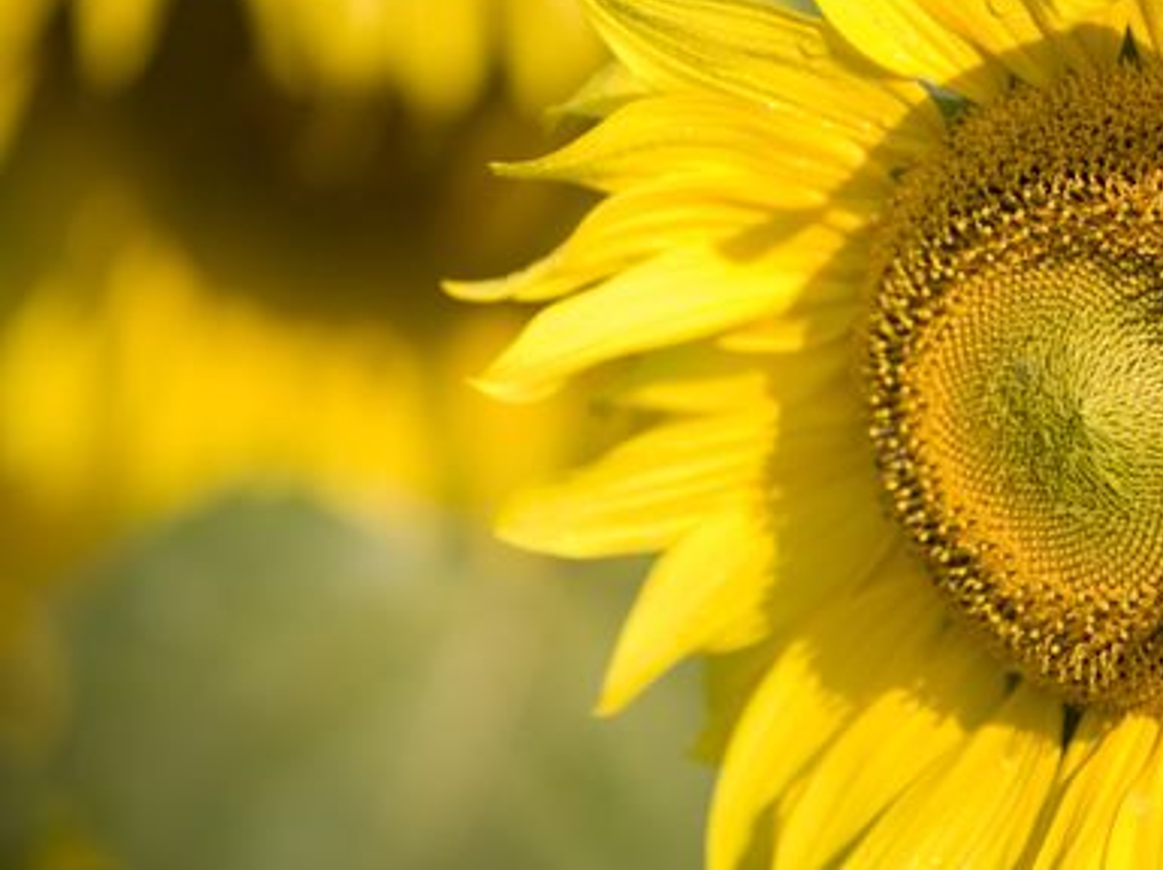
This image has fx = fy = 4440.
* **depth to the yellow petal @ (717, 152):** 89 cm
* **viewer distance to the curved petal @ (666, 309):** 89 cm
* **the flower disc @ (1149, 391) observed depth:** 85 cm
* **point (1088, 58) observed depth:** 85 cm
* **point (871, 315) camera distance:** 89 cm
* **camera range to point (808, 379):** 91 cm
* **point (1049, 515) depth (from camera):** 87 cm
